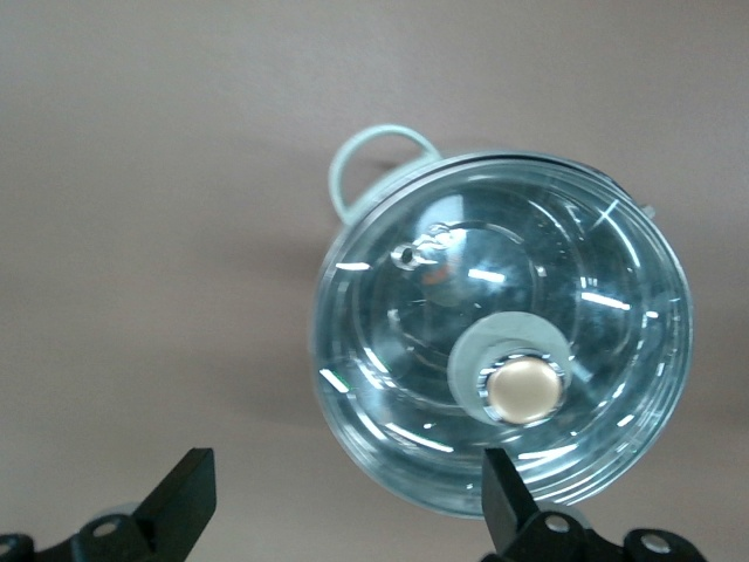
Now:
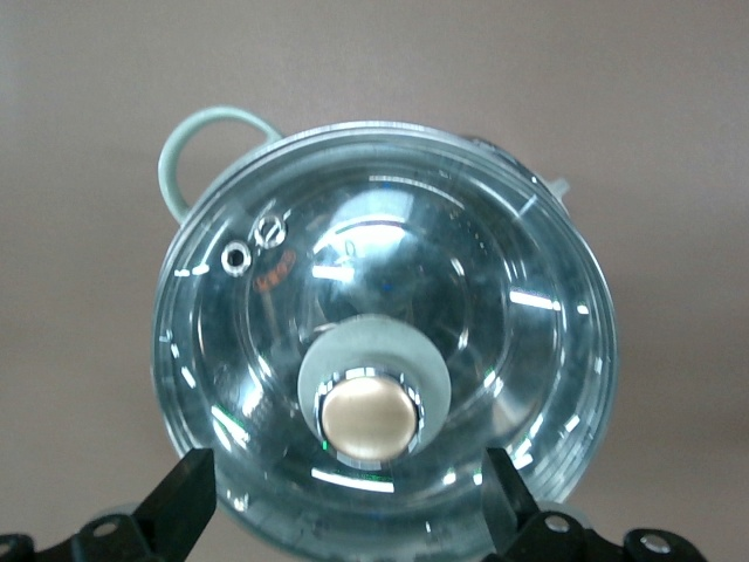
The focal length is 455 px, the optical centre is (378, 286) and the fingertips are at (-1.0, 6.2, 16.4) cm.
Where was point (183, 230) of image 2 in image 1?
[353, 228]
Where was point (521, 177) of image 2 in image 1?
[631, 204]
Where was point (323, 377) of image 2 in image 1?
[479, 357]
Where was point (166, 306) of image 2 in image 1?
[332, 294]
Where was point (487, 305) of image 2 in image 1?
[560, 302]
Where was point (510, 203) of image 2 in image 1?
[617, 224]
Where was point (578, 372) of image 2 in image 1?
[651, 362]
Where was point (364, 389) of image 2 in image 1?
[525, 368]
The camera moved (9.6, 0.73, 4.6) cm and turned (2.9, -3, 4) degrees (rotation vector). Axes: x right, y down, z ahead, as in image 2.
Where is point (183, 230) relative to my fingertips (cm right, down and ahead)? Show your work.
In image 1: (353, 228)
Lens distortion: small
Without the rotation = (353, 228) rotated by (-2.9, 3, -4) degrees = (374, 252)
Disparity in x = 374 - 183 = 191 px
Pixels from centre = 374 - 378 = -4 px
Depth = (focal length × move right - pixels from centre × move ahead) / disparity = (455 × 9.6 - (-4) × 4.6) / 191 = (4368 - (-18.4)) / 191 = 4386.4 / 191 = 23.0 cm
Right of the camera = (x - centre x) × depth / focal length = (183 - 378) × 23.0 / 455 = -9.9 cm
Down from the camera = (y - centre y) × depth / focal length = (230 - 286) × 23.0 / 455 = -2.8 cm
From the fingertips = (right, down, depth) - fingertips = (-9.9, -2.8, 23.0) - (-1.0, 6.2, 16.4) = (-8.9, -9.0, 6.6) cm
Between the fingers? no
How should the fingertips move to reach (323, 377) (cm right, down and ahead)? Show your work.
In image 1: (479, 357)
Lens distortion: small
Without the rotation = (479, 357) rotated by (-2.9, 3, -4) degrees = (511, 374)
Disparity in x = 511 - 323 = 188 px
Pixels from centre = 511 - 378 = 133 px
Depth = (focal length × move right - pixels from centre × move ahead) / disparity = (455 × 9.6 - 133 × 4.6) / 188 = (4368 - 611.8) / 188 = 3756.2 / 188 = 20.0 cm
Right of the camera = (x - centre x) × depth / focal length = (323 - 378) × 20.0 / 455 = -2.4 cm
Down from the camera = (y - centre y) × depth / focal length = (377 - 286) × 20.0 / 455 = 4.0 cm
From the fingertips = (right, down, depth) - fingertips = (-2.4, 4.0, 20.0) - (-1.0, 6.2, 16.4) = (-1.4, -2.2, 3.6) cm
Between the fingers? no
